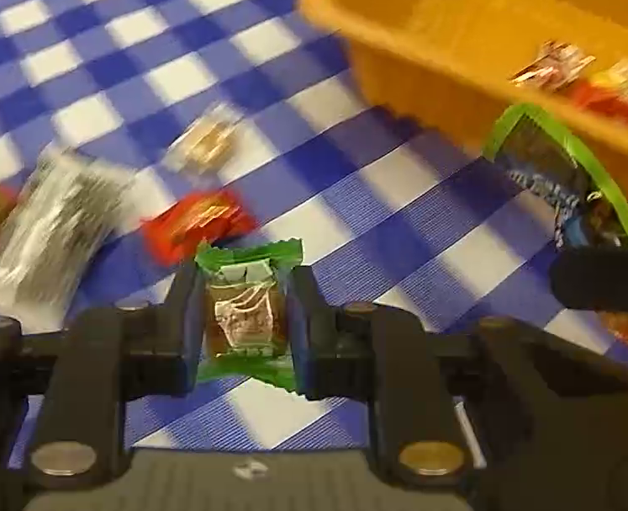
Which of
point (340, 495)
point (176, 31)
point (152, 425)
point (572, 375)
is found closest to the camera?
point (340, 495)

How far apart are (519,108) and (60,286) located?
0.183 meters

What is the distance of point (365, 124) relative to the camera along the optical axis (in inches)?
12.42

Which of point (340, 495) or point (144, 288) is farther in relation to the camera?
point (144, 288)

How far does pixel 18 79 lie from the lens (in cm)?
31.2

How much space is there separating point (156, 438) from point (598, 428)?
18.9 centimetres

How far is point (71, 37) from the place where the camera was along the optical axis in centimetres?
33.3

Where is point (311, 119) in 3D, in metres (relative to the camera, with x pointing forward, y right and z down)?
(0.314, -0.001, -0.069)

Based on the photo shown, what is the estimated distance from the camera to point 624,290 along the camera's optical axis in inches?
6.59

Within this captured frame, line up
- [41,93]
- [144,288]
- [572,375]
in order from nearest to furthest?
[572,375], [144,288], [41,93]

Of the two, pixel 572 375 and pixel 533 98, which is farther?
pixel 533 98

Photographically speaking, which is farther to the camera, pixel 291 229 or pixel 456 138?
pixel 456 138

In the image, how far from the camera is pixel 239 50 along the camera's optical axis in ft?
1.103

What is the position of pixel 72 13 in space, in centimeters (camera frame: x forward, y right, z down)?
(34.4, -14.9, -14.6)

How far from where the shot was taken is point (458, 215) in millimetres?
291

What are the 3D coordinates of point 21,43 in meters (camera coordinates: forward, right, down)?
(0.328, -0.174, -0.121)

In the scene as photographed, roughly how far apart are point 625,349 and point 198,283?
21.2 centimetres

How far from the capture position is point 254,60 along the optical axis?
333 millimetres

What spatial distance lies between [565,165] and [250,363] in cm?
11.2

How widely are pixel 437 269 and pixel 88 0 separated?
26.8cm

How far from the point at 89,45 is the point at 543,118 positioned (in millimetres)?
262

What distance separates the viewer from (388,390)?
0.081 m

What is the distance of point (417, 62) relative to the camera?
0.832 ft
